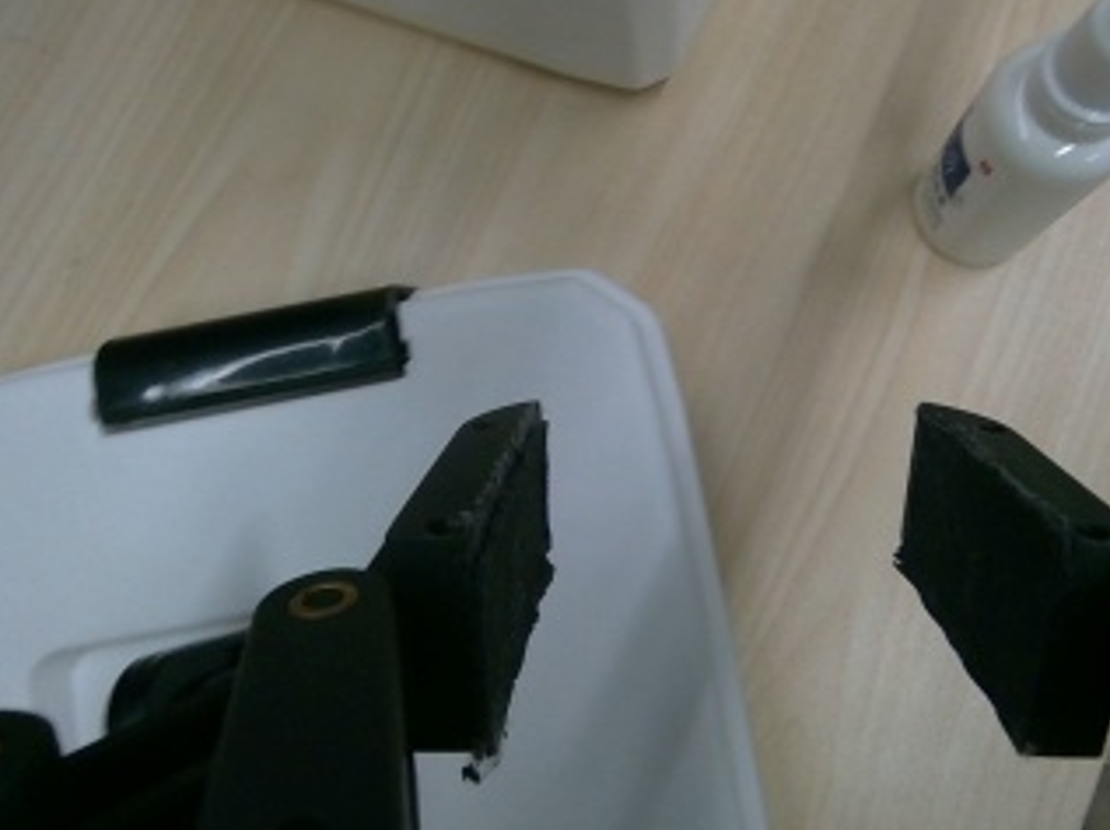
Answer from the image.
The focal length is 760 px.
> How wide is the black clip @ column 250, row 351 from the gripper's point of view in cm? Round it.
Approximately 2 cm.
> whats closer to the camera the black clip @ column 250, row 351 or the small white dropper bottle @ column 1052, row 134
The small white dropper bottle is in front.
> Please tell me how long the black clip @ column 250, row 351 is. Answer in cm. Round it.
Roughly 7 cm at its longest.
